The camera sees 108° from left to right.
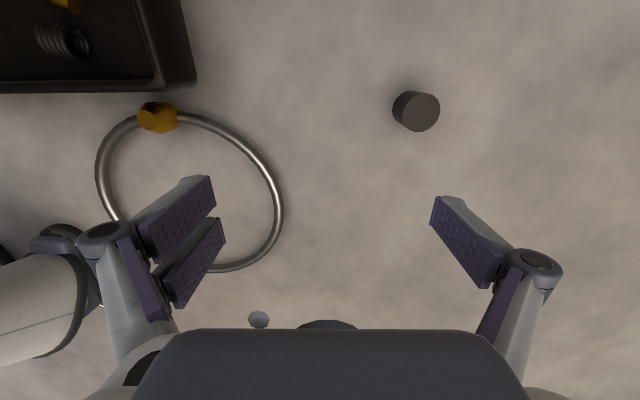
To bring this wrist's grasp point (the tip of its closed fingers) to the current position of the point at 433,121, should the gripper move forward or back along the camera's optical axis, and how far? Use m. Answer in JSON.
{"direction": "forward", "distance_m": 0.122}

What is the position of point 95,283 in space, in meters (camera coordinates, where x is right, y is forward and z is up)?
(-0.400, 0.416, -0.149)

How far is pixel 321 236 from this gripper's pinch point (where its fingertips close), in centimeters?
26.0

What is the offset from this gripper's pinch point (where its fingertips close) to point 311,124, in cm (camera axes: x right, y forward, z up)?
(-1.4, 16.9, 10.4)

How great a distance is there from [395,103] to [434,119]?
0.170ft

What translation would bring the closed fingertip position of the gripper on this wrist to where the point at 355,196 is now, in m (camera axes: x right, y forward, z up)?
(0.051, 0.218, 0.011)

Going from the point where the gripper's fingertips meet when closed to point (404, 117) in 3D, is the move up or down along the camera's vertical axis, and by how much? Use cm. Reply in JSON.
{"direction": "up", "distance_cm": 9.5}

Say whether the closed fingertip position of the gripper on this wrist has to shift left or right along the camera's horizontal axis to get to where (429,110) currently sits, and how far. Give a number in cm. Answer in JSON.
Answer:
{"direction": "right", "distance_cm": 11.4}

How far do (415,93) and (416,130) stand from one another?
0.126ft

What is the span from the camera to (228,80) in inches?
11.02

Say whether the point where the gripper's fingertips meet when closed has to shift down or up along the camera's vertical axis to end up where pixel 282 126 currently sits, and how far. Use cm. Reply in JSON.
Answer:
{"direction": "up", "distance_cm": 10.2}

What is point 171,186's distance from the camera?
1.145 ft

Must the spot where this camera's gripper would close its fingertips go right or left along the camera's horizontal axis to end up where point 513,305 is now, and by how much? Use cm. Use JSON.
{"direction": "right", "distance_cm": 5.3}

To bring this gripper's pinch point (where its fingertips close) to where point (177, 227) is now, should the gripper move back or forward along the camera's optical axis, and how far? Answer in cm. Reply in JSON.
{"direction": "back", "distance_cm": 3.5}

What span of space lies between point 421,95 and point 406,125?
3.2 centimetres

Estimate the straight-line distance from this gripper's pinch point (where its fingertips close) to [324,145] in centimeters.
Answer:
19.9

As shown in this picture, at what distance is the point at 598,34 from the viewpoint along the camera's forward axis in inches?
9.89

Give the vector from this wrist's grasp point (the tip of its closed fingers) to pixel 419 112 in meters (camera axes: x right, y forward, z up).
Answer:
(0.104, 0.118, 0.100)

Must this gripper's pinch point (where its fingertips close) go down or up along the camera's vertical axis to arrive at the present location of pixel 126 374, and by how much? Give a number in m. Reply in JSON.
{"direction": "down", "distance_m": 0.024}

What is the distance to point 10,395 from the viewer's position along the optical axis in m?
0.684
